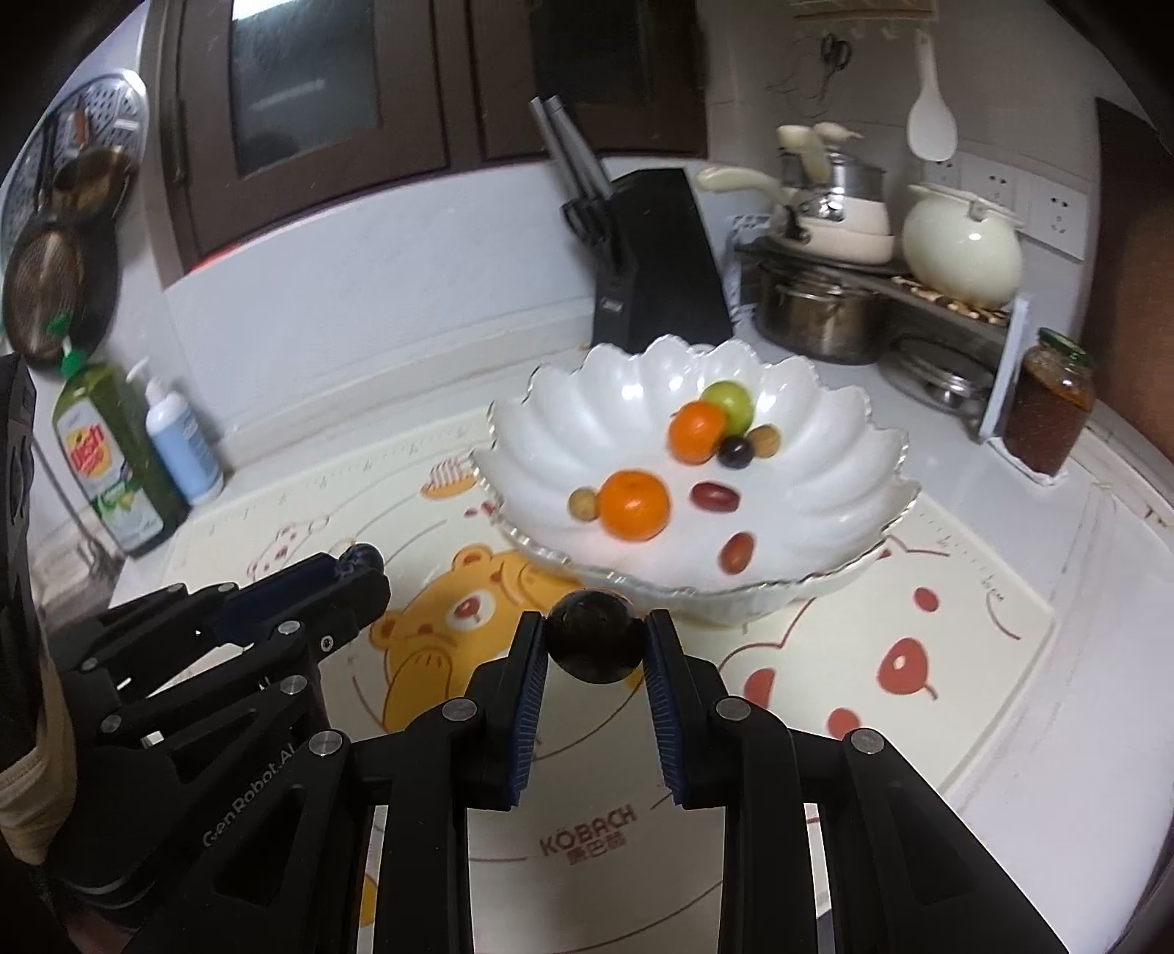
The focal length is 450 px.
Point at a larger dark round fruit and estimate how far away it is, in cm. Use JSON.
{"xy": [593, 634], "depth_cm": 11.0}
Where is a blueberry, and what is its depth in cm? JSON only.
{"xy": [735, 452], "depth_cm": 32.4}
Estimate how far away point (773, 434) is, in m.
0.33
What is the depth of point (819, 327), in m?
0.48
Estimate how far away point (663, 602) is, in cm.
19.4
